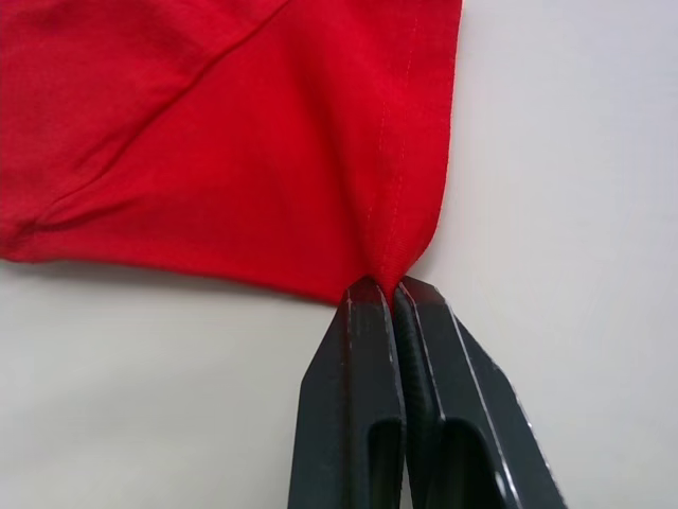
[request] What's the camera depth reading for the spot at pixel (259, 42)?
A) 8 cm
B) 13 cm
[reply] B
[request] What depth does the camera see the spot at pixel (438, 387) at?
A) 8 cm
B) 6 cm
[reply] B
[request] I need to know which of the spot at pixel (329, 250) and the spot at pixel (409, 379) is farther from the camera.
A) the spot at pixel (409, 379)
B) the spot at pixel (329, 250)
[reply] B
